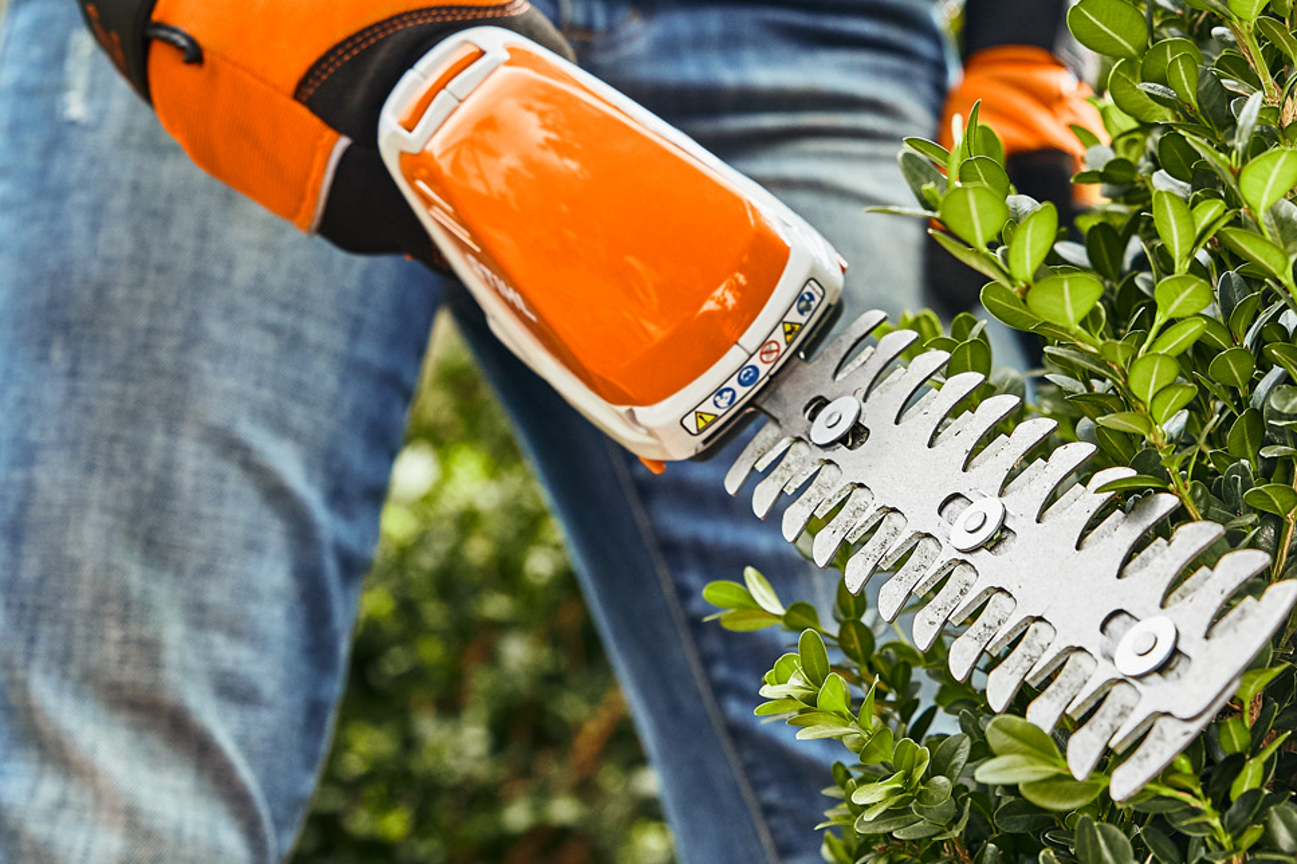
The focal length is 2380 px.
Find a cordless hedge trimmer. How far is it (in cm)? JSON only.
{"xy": [672, 314], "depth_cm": 66.0}
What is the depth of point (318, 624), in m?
0.892
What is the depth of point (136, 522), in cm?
83.3
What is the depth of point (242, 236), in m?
0.883
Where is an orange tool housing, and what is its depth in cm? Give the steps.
Location: (605, 239)
Opposite edges: (409, 75), (765, 379)
Apparent size = sqrt((765 - 409)^2 + (379 - 75)^2) = 468 px
Actual size: about 13.3 cm
Depth = focal length * actual size / apparent size = 2380 * 13.3 / 468 = 67.6 cm
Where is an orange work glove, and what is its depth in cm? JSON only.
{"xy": [280, 51], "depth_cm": 76.4}
